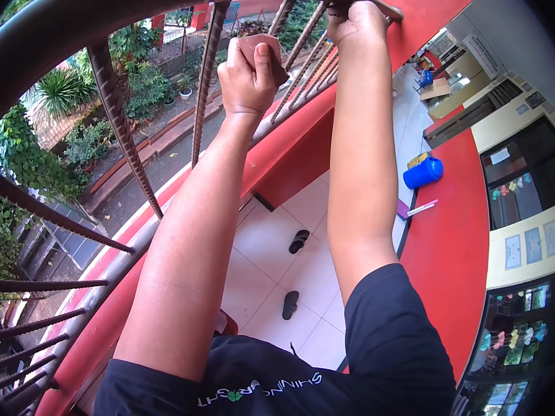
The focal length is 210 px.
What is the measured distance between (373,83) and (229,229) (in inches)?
8.69

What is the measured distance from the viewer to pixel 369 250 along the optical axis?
0.770 feet

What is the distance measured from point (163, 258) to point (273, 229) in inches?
68.39

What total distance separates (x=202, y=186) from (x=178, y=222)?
47 mm

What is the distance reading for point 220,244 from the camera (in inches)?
8.29

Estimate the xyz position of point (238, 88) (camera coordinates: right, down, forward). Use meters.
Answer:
(-0.050, -0.160, 0.250)

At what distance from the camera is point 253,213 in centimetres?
191.2

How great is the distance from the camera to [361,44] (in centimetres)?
16.2

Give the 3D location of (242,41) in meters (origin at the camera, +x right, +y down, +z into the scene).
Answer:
(-0.042, -0.213, 0.210)

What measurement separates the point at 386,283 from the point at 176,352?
8.31 inches

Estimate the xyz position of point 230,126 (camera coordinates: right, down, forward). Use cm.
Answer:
(-6.1, -10.7, 26.3)

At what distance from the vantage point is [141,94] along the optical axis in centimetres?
385.3

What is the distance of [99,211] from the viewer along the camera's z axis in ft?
14.02

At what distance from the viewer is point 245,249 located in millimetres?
1828

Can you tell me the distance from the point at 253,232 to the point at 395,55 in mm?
1686

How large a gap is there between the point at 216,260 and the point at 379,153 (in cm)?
20.4

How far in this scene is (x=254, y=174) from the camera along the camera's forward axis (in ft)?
2.04

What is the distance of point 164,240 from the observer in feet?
0.58
